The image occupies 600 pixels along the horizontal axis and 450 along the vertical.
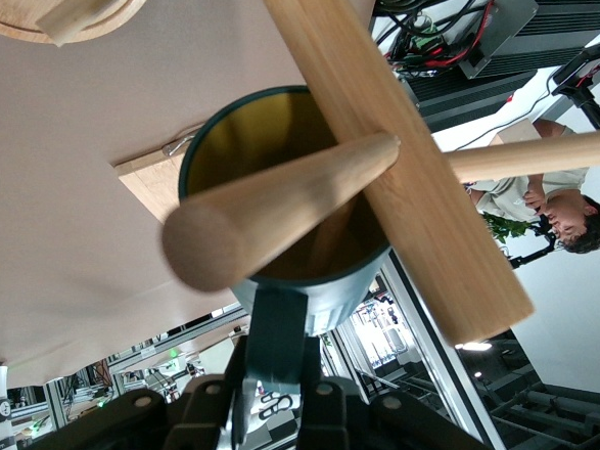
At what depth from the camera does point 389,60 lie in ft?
1.646

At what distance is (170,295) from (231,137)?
3.572ft

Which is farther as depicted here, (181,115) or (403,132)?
(181,115)

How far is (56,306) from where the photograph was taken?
83.3cm

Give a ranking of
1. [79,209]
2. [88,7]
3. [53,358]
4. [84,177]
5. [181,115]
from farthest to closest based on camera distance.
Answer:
[53,358] → [79,209] → [84,177] → [181,115] → [88,7]

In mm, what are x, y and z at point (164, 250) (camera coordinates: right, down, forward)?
(-23, 4, 67)

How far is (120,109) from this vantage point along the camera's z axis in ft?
1.290

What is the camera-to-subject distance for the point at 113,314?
3.587ft

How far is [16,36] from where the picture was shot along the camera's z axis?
271mm

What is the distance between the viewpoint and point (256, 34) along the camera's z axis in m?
0.379

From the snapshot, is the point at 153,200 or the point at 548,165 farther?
the point at 153,200

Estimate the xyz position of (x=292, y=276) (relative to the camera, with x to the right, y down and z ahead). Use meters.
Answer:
(-0.003, 0.024, 0.184)

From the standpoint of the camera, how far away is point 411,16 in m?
0.458

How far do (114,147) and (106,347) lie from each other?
1.264 metres

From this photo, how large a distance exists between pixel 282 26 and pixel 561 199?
2025 mm

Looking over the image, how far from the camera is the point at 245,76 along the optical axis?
0.429 metres

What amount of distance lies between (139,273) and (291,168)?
87.1cm

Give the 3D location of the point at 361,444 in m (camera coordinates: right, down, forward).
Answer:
(0.017, 0.060, 0.107)

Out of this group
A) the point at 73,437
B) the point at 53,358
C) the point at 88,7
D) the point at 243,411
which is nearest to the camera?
the point at 73,437

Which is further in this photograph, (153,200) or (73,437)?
(153,200)

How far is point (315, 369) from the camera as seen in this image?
0.435 feet

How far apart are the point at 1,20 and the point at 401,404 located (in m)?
0.326

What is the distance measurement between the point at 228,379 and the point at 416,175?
8.5 centimetres
